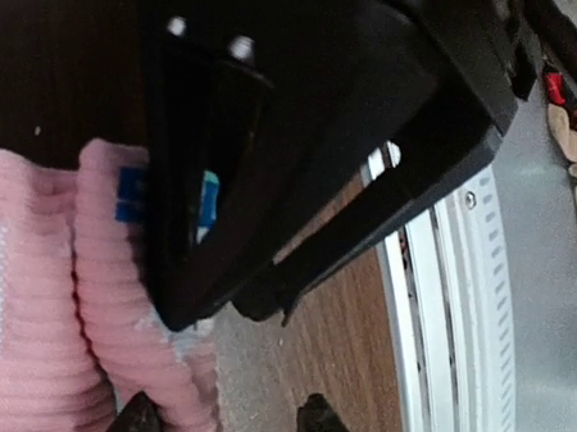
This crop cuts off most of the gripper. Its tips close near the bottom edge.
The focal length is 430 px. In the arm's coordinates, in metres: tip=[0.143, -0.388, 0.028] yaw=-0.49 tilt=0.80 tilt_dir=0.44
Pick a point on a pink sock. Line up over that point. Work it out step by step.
Pink sock: pixel (155, 360)
Where the gripper would land: (223, 411)
Offset right in the image: about -0.017 m
Offset up in the image: about 0.015 m
Image right, in the arm's axes = (cos(yaw), sin(yaw)) = (cos(-0.49), sin(-0.49)) = (0.882, -0.471)
Image up, in the arm's axes = (-sin(yaw), cos(yaw)) = (0.471, 0.882)
Move = offset right * image right + offset up * image up = -0.017 * (0.882, -0.471) + 0.015 * (0.471, 0.882) = (-0.008, 0.021) m
Target = tip + move = (0.143, -0.388) + (-0.008, 0.021) = (0.135, -0.367) m
Distance to move = sqrt((-0.008)^2 + 0.021^2) = 0.022 m
Lined up to begin with (within 0.02 m)? 0.022 >= 0.02, so no
